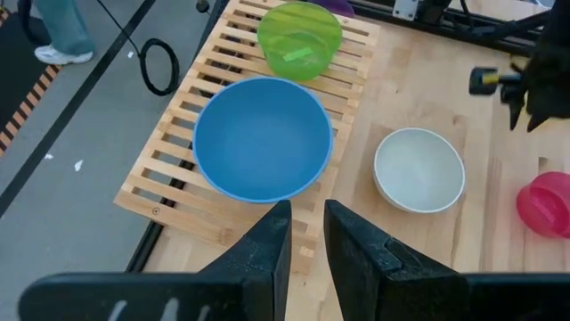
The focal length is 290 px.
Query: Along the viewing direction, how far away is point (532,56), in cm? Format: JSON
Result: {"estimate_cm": 38.1}
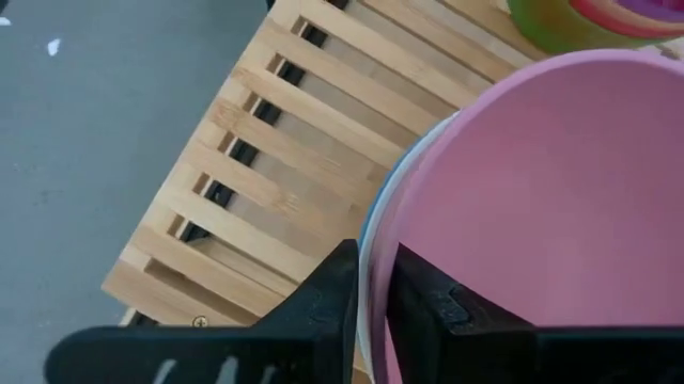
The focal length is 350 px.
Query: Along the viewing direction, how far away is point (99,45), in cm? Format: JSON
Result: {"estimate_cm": 106.8}
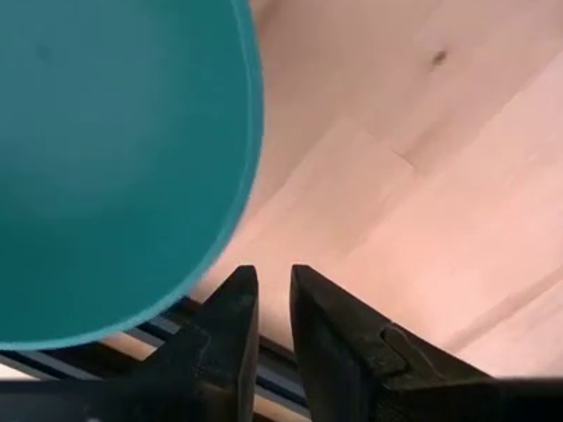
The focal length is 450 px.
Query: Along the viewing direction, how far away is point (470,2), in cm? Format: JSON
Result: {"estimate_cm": 15.4}
